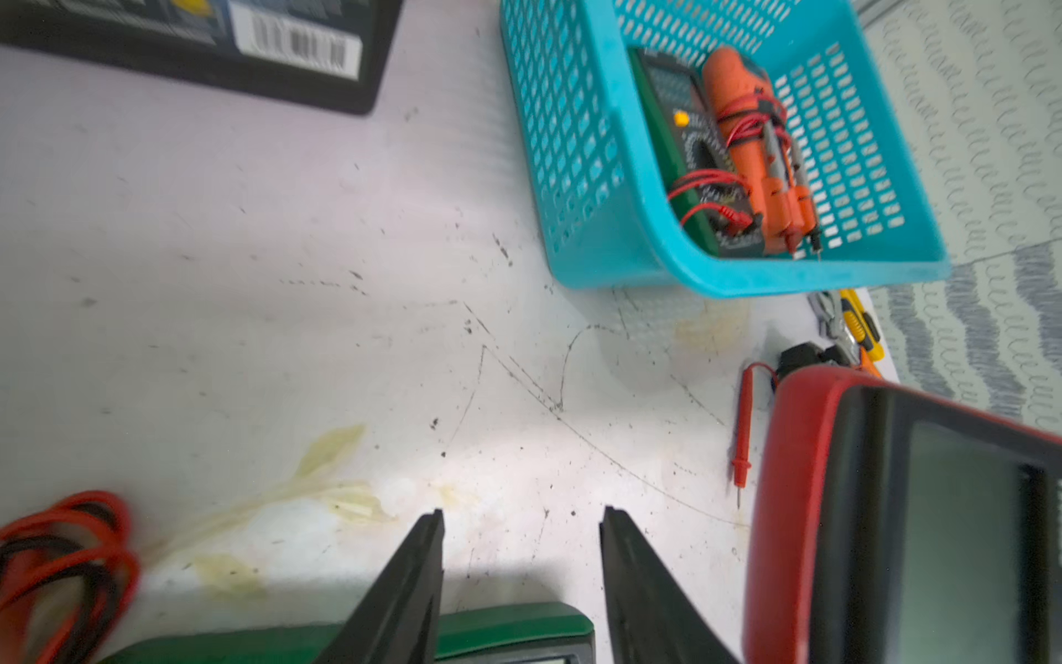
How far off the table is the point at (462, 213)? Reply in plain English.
Its height is 0.0 centimeters.
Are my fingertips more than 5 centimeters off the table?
yes
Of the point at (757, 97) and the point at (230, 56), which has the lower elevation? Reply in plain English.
The point at (230, 56) is lower.
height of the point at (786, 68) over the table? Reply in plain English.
Its height is 5.7 centimeters.
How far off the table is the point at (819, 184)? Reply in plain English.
It's 4.9 centimeters up.
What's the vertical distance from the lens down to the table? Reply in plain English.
The camera is at 17.5 centimeters.
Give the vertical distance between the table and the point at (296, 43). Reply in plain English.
It's 4.0 centimeters up.
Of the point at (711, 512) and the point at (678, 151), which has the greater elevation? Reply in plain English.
The point at (678, 151) is higher.
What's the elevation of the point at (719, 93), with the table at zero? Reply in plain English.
It's 3.4 centimeters up.
